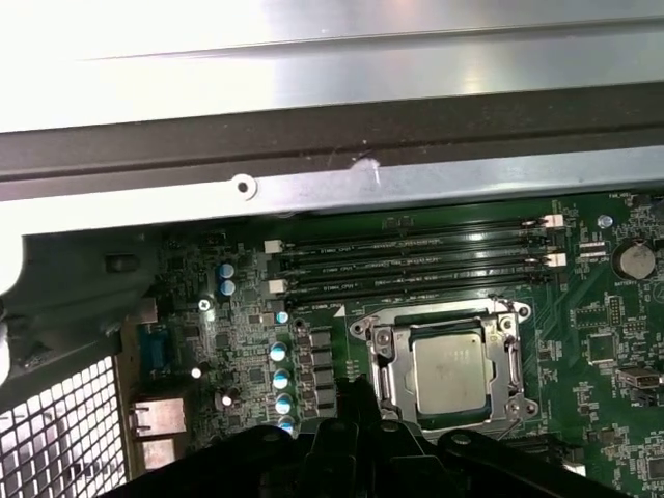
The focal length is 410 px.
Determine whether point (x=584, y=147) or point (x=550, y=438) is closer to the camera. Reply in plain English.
Point (x=584, y=147) is the nearer one.
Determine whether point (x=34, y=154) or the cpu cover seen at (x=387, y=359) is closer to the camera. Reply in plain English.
Point (x=34, y=154) is the nearer one.
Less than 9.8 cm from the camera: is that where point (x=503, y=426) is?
nope
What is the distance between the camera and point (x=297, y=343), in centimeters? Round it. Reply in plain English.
That's 23 cm.
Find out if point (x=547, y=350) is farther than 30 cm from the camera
nope
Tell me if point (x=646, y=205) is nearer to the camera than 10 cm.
nope
